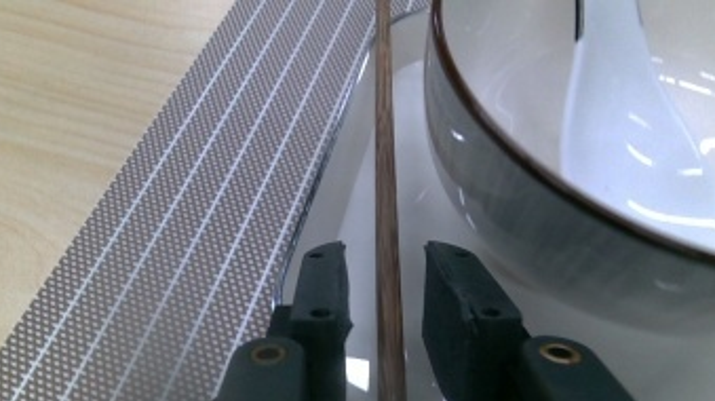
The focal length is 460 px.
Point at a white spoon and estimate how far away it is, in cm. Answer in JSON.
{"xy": [635, 117], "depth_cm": 11.9}
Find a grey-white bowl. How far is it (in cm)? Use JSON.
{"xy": [532, 199], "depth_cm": 7.5}
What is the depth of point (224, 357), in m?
0.125
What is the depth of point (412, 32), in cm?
17.2
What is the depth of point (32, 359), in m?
0.125
